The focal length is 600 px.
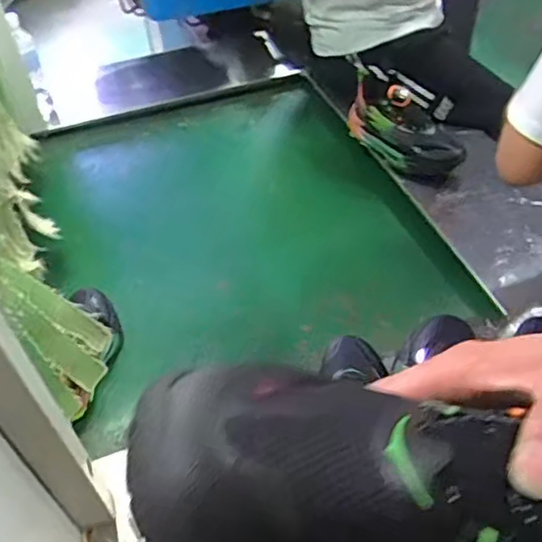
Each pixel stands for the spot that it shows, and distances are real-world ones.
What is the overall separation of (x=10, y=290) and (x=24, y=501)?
0.890ft

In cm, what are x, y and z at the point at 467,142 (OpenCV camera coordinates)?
(37.4, -24.5, 115.1)

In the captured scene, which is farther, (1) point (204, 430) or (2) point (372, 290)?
(2) point (372, 290)

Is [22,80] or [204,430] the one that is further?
[22,80]

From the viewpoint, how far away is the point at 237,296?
1.040 metres

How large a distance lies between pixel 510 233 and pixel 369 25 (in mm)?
583

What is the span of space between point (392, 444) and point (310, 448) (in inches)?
1.23

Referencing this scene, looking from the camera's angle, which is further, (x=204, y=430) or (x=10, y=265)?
(x=10, y=265)

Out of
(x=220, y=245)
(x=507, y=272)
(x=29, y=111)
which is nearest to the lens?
(x=507, y=272)

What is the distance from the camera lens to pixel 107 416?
84.6 centimetres

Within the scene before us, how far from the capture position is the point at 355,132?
122.6 cm

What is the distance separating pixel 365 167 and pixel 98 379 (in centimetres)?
65.0

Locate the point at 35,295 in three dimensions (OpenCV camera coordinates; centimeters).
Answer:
(-29.0, 3.0, 74.5)

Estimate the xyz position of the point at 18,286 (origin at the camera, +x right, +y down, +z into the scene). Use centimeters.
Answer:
(-30.1, 1.8, 72.2)

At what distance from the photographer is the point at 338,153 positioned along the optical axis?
1.203 meters

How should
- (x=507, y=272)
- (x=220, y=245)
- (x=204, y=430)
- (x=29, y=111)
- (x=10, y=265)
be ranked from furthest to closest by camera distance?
1. (x=29, y=111)
2. (x=220, y=245)
3. (x=507, y=272)
4. (x=10, y=265)
5. (x=204, y=430)

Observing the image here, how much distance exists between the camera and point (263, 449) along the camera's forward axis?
185 mm

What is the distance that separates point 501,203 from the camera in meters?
1.090

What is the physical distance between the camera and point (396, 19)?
131.1 centimetres

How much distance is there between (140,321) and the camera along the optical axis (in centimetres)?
97.7

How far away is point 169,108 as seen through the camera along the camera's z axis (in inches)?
53.96

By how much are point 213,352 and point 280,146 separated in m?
0.485

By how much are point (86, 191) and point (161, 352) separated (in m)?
0.428
